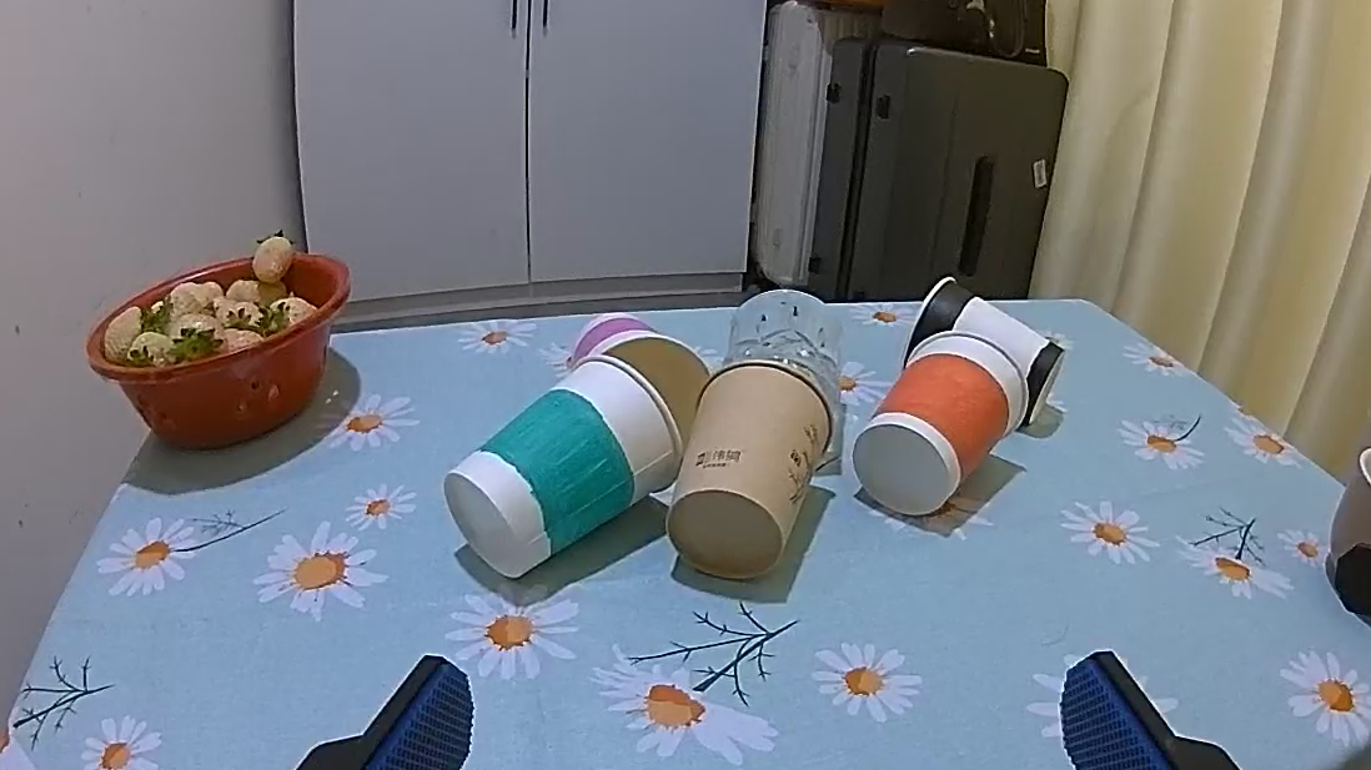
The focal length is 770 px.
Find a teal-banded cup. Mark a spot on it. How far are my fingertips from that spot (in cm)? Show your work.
Where the fingertips would meet: at (771, 655), depth ≈ 13.1 cm
Teal-banded cup: at (597, 443), depth ≈ 32.2 cm
Ahead = object depth - fingertip depth = 32.2 - 13.1 = 19.1 cm
Right of the fingertips ≈ -7.4 cm
Down from the fingertips ≈ -3.9 cm
Total distance = √(ahead² + right² + down²) = √(19.1² + (-7.4)² + (-3.9)²) = 20.9 cm
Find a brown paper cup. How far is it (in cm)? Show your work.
Location: (757, 443)
Opposite edges: (709, 575), (783, 367)
Apparent size = √((783 - 709)² + (575 - 367)²) = 221 px
Physical size ≈ 10.4 cm
Depth = focal length · physical size / apparent size = 770 · 10.4 / 221 = 36.2 cm
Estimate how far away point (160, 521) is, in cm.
31.7
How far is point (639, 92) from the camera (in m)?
1.484
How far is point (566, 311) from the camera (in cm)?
163.6
